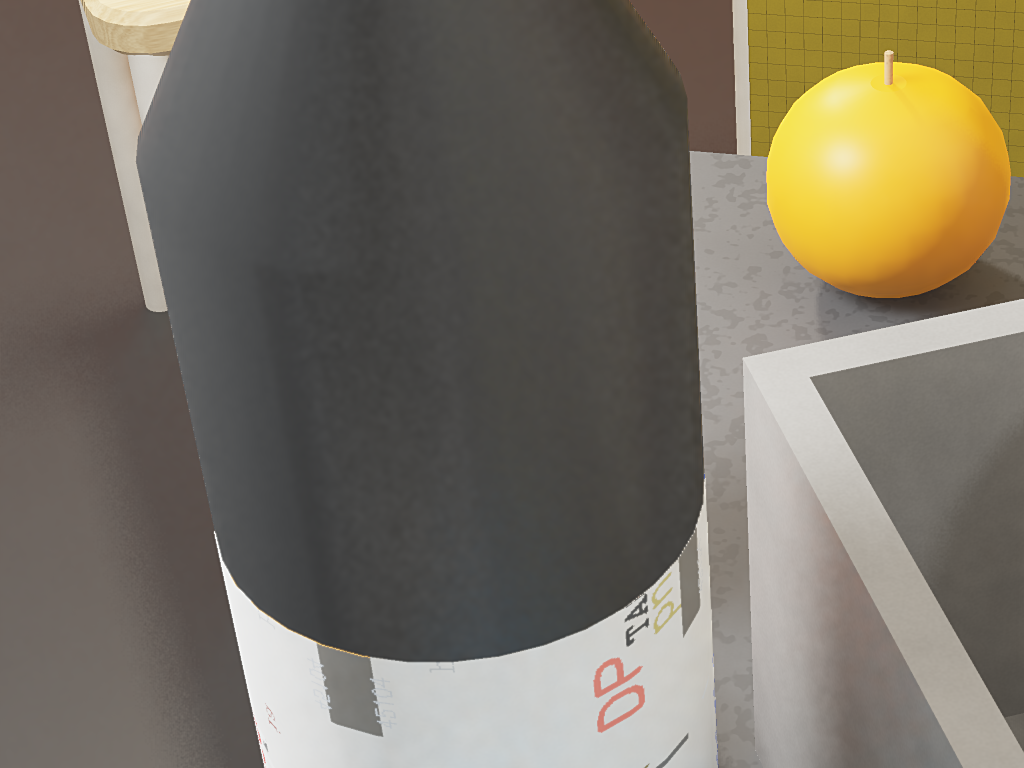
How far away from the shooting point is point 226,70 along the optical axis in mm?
342

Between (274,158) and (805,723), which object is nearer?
(274,158)

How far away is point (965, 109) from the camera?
685mm

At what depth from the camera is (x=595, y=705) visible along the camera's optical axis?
398 millimetres

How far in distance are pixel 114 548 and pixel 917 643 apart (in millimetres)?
1307

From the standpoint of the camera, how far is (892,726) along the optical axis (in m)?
0.442

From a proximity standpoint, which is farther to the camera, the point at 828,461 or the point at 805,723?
the point at 805,723

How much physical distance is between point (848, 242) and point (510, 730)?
322 mm

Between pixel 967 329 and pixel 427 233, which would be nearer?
pixel 427 233

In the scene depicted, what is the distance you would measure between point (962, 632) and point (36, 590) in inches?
46.89

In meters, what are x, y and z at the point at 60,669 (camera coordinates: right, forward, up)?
(-0.307, 1.584, -0.194)

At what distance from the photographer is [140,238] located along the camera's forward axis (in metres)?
1.873

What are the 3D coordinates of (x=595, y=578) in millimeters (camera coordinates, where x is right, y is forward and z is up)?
(14, 382, -32)

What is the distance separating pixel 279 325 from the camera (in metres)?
0.348

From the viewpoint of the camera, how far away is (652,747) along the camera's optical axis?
414mm

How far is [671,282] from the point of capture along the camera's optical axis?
14.48 inches

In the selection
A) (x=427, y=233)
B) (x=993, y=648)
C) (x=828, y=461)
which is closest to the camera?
(x=427, y=233)

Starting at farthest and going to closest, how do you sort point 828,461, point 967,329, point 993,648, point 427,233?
point 993,648 → point 967,329 → point 828,461 → point 427,233

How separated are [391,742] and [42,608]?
1.280 metres

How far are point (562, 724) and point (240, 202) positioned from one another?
111 mm

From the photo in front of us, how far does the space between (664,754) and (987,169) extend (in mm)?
315

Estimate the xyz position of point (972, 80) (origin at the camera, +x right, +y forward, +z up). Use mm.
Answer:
(211, 1068, 139)

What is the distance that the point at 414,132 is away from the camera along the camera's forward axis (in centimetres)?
33.3
